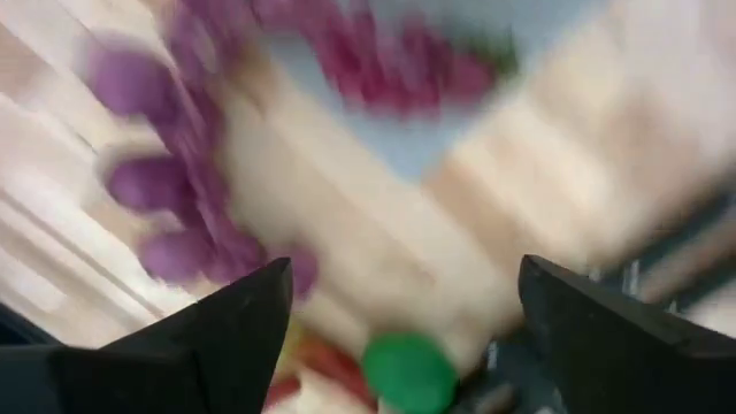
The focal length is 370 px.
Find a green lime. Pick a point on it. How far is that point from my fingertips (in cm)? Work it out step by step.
Where the fingertips would meet: at (404, 271), depth ≈ 10.9 cm
Green lime: at (409, 375), depth ≈ 30.4 cm
Ahead = object depth - fingertip depth = 30.4 - 10.9 = 19.5 cm
Right of the fingertips ≈ 2.3 cm
Down from the fingertips ≈ 11.8 cm
Total distance = √(ahead² + right² + down²) = √(19.5² + 2.3² + 11.8²) = 22.9 cm
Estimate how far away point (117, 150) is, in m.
0.319
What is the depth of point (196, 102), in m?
0.261
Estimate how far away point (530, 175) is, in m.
0.290
